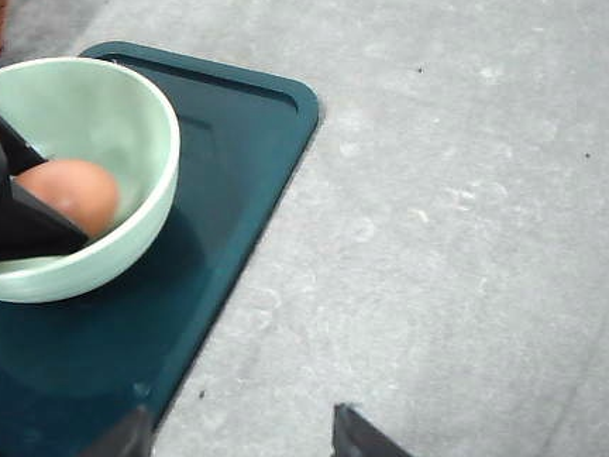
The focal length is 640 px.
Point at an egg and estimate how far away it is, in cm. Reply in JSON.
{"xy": [78, 188], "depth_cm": 28.8}
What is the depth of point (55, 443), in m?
0.272
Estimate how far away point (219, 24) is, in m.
0.429
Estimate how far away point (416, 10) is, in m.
0.420
